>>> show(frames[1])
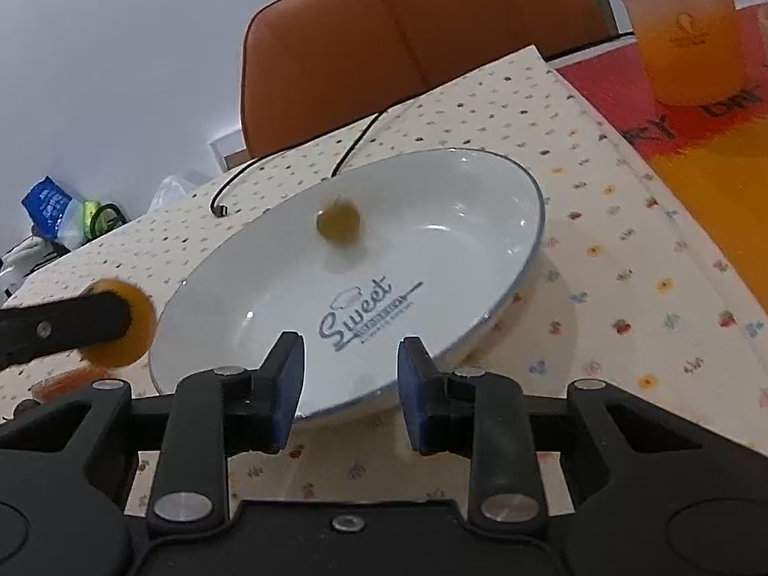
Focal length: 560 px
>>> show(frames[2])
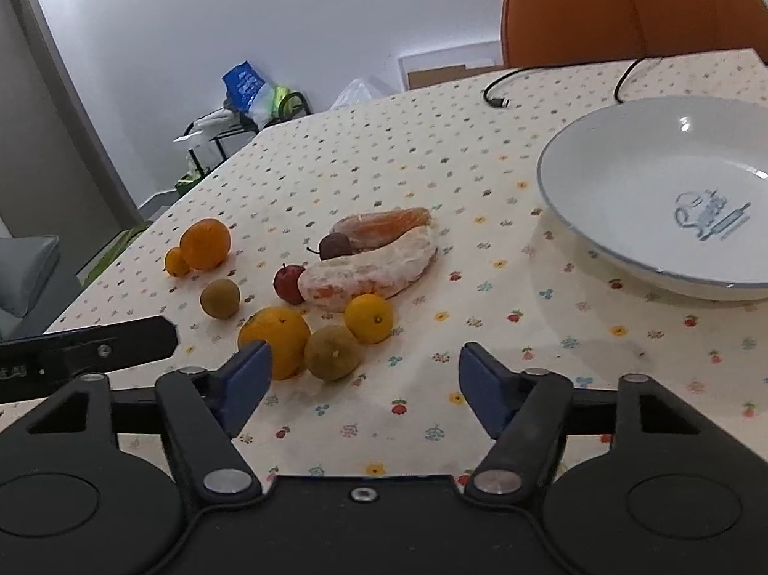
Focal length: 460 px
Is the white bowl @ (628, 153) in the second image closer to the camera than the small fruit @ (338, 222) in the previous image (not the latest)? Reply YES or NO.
YES

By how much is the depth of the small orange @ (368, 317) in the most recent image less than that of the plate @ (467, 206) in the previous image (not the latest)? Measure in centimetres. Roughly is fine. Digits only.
7

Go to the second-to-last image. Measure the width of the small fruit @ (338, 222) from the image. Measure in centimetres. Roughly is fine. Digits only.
3

